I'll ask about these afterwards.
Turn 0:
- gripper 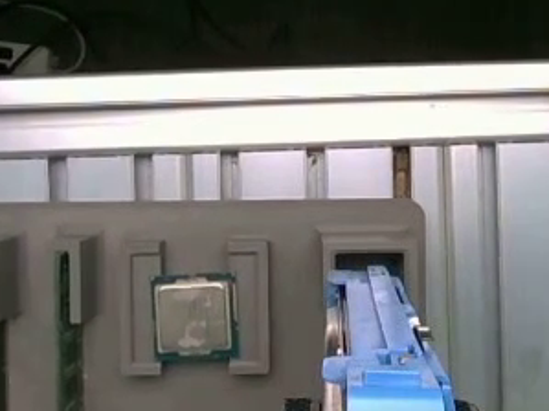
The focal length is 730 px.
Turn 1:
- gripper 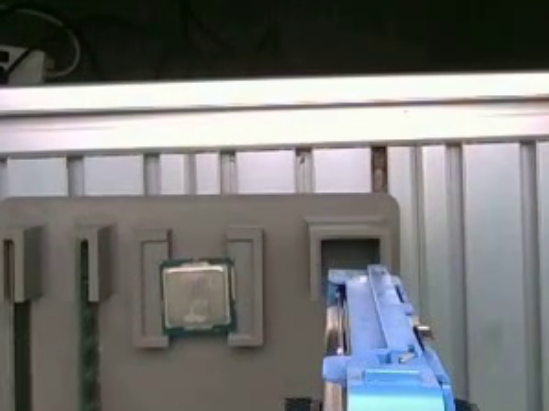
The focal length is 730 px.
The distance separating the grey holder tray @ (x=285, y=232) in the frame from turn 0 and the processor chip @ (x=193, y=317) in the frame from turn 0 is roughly 5.4 centimeters.
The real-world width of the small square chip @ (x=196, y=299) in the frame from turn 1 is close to 3.5 centimeters.
